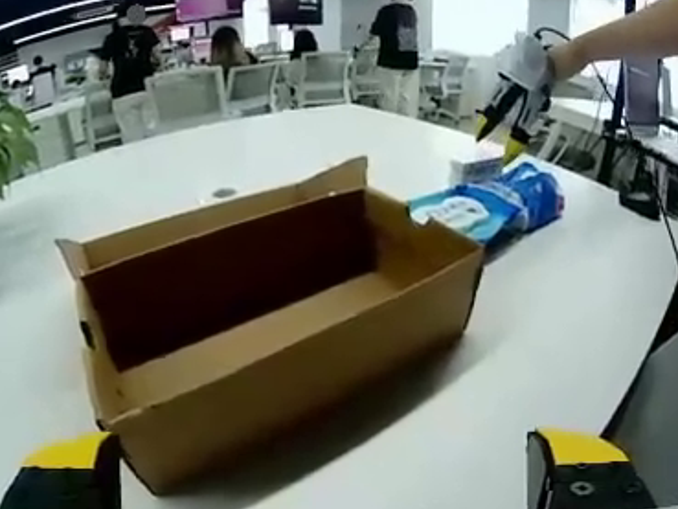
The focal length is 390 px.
So how much further back is the packs @ (487, 204) than the point at (68, 335), then?
17.1cm
Do you think the brown cardboard shoe box @ (276, 326) or the point at (394, 438) is closer to the camera?
The point at (394, 438)
Given the point at (87, 212) and the point at (427, 74), return the one farther from the camera.
The point at (427, 74)
Tell me the distance from the camera to the point at (460, 105).
462.7cm
Give the 3D distance separating the brown cardboard shoe box @ (276, 326) and the packs @ (487, 204).
32.4cm
Check whether the distance from the camera to the point at (179, 425) is below 8cm.
No
The point at (509, 70) is how far from the camera?
44.8cm
how far apart the point at (460, 105) and the point at (87, 212)
489.2cm
